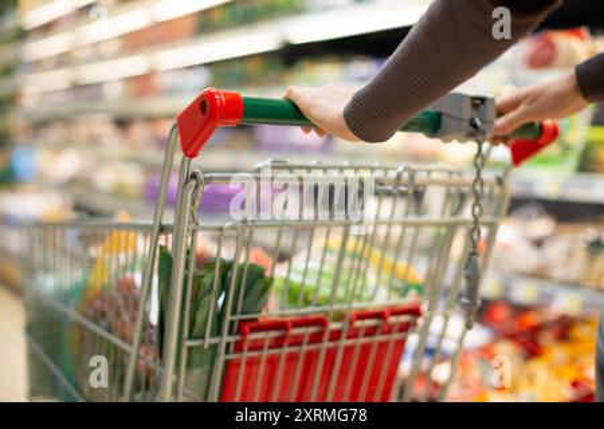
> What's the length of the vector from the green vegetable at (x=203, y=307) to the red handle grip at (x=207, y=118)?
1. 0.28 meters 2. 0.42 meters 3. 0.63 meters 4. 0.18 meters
1
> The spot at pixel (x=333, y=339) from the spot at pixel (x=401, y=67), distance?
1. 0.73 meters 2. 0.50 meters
2
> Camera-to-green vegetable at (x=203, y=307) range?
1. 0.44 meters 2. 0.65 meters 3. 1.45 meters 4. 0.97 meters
3
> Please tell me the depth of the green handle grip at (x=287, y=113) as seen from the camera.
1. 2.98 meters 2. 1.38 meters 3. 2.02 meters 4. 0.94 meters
2
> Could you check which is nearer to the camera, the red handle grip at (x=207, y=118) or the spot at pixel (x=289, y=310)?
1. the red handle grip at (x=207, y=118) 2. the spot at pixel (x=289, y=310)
1
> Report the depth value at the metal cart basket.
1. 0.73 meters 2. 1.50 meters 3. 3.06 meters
2
